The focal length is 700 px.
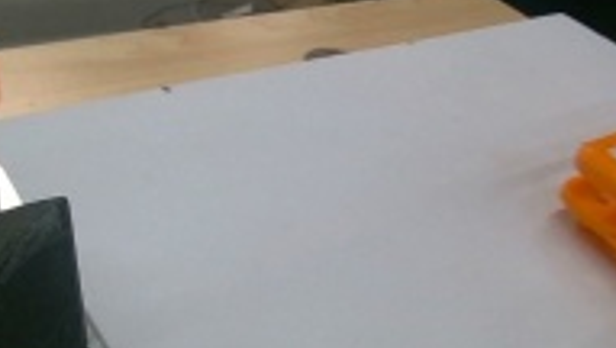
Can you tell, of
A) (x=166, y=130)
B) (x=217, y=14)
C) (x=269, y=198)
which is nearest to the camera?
(x=269, y=198)

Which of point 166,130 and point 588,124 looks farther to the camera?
point 588,124

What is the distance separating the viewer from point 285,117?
0.410 metres

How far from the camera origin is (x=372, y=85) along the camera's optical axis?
459 millimetres

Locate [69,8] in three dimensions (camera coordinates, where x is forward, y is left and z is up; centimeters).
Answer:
(192.9, 63.3, 44.1)

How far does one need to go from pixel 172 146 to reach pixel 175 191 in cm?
3.7

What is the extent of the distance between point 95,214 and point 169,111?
0.313 ft

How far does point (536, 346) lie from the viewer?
0.983 feet

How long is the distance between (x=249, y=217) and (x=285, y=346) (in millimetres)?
77

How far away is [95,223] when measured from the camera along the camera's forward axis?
0.312 metres

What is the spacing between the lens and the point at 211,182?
0.351 m

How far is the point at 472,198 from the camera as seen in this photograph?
379 millimetres

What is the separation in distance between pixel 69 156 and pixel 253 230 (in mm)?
98

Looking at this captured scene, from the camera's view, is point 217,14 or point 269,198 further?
point 217,14

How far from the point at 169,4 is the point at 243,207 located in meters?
1.822

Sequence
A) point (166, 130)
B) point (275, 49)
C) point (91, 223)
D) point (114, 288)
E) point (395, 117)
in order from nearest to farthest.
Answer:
point (114, 288) → point (91, 223) → point (166, 130) → point (395, 117) → point (275, 49)

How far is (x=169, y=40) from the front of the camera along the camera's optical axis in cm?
50.3

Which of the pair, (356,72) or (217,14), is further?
(217,14)

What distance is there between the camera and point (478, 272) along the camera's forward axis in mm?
332

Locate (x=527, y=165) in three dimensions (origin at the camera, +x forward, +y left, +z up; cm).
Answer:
(41.4, -13.2, 0.5)

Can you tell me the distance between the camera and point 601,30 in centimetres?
128.1

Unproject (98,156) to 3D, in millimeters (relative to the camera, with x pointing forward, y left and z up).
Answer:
(350, 102, 8)

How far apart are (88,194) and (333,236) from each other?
11.4 centimetres
